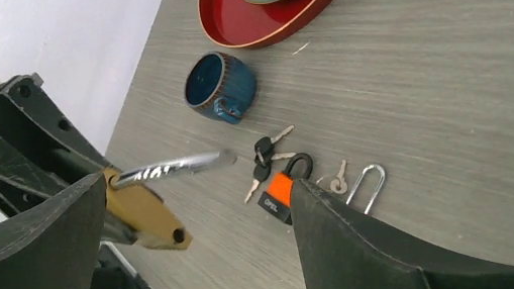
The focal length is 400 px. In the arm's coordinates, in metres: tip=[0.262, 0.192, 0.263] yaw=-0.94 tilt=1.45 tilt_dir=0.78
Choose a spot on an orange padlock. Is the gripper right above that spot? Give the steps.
Orange padlock: at (275, 200)
Going straight down, the gripper lands at: (450, 271)
Gap right in the image ≈ -0.137 m
Gap up in the image ≈ 0.086 m
Image right, in the arm's axes = (cos(yaw), sin(yaw)) = (cos(-0.94), sin(-0.94)) = (0.590, -0.808)
Image up, in the arm's axes = (-sin(yaw), cos(yaw)) = (0.808, 0.590)
Move = gap right * image right + gap up * image up = -0.137 * (0.590, -0.808) + 0.086 * (0.808, 0.590) = (-0.011, 0.161) m
Target = tip + move = (0.262, 0.192) + (-0.011, 0.161) = (0.251, 0.353) m
Length of the move = sqrt((-0.011)^2 + 0.161^2) = 0.161 m
Lined up (within 0.02 m)? 0.161 >= 0.02, so no
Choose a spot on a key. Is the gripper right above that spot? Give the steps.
Key: at (264, 170)
Going straight down, the gripper lands at: (450, 271)
Gap right in the image ≈ -0.162 m
Gap up in the image ≈ 0.134 m
Image right, in the arm's axes = (cos(yaw), sin(yaw)) = (cos(-0.94), sin(-0.94)) = (0.590, -0.808)
Image up, in the arm's axes = (-sin(yaw), cos(yaw)) = (0.808, 0.590)
Move = gap right * image right + gap up * image up = -0.162 * (0.590, -0.808) + 0.134 * (0.808, 0.590) = (0.013, 0.210) m
Target = tip + move = (0.262, 0.192) + (0.013, 0.210) = (0.275, 0.402) m
Length of the move = sqrt(0.013^2 + 0.210^2) = 0.210 m
Lined up (within 0.02 m)? 0.210 >= 0.02, so no
